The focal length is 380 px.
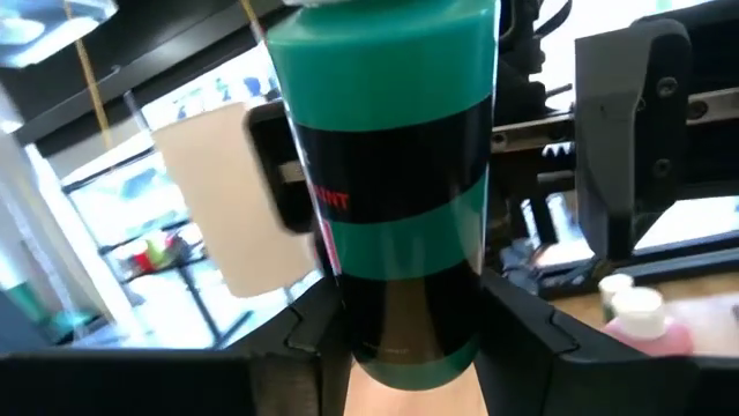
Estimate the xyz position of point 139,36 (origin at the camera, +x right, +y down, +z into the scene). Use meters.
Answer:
(-1.811, -1.357, 2.863)

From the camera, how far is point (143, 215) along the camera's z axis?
11.893 feet

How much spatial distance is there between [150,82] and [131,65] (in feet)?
0.65

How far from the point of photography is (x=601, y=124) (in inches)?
4.05

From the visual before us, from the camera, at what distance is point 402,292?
0.07m

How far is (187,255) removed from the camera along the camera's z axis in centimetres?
231.7

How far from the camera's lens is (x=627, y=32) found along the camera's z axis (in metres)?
0.11

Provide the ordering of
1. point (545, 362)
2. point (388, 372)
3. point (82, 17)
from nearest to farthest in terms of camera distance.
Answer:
point (545, 362)
point (388, 372)
point (82, 17)

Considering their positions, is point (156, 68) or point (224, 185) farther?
point (156, 68)

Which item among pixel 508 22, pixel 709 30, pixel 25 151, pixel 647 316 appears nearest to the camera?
pixel 709 30

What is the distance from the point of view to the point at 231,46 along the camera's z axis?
2940 mm

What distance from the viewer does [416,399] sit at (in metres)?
0.47

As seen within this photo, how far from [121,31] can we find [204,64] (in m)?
0.64

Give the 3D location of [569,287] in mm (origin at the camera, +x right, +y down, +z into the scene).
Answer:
(283, 108, 534)

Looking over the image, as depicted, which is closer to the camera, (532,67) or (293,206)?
(532,67)

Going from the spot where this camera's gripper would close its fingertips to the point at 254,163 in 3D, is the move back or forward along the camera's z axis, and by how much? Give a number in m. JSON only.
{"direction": "forward", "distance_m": 0.363}

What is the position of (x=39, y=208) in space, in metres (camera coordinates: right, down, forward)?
(-3.076, -0.029, 3.412)

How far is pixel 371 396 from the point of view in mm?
500

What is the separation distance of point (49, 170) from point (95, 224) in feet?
2.08

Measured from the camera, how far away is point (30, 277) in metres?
3.43

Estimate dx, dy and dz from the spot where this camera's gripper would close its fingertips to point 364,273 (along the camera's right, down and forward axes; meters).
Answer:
(-0.012, -0.007, -0.038)

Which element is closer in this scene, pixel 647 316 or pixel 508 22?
pixel 508 22

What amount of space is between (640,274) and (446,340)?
1.838ft

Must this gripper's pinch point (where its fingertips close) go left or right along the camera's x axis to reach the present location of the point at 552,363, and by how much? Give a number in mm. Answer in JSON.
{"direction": "right", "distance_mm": 18}

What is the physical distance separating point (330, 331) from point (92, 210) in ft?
15.01

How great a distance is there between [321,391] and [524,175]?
0.12 m

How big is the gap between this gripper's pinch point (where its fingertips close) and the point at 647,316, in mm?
215
